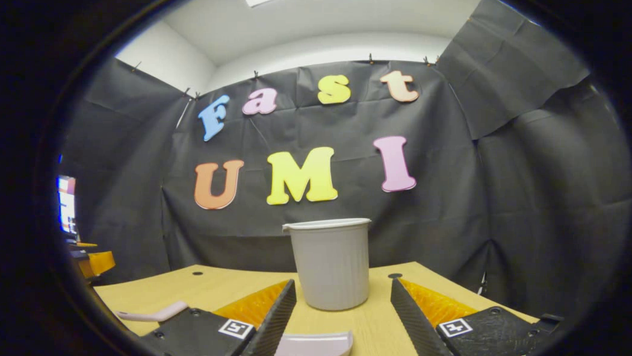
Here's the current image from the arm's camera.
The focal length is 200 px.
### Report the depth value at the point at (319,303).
That's 0.34 m.

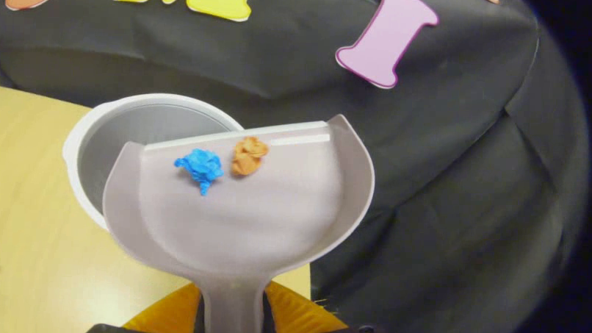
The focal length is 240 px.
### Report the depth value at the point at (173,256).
That's 0.14 m.

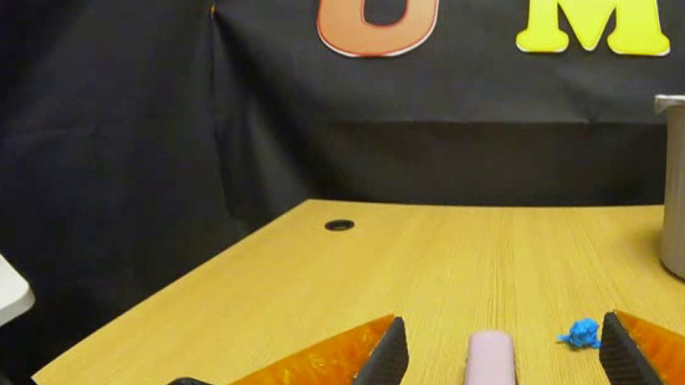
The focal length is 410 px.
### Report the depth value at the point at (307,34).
That's 0.79 m.

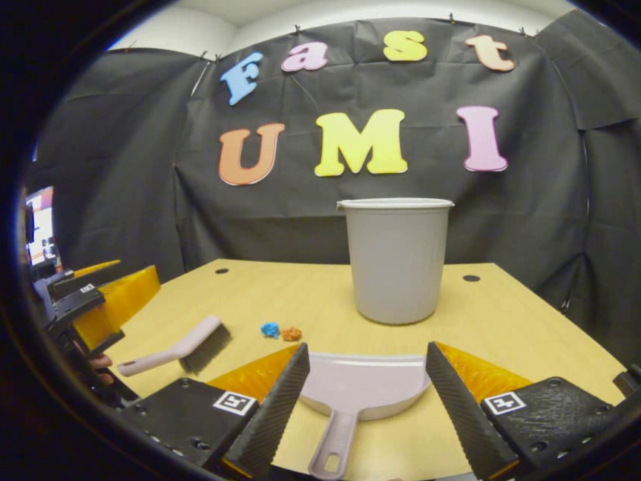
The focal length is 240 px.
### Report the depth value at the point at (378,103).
That's 0.75 m.

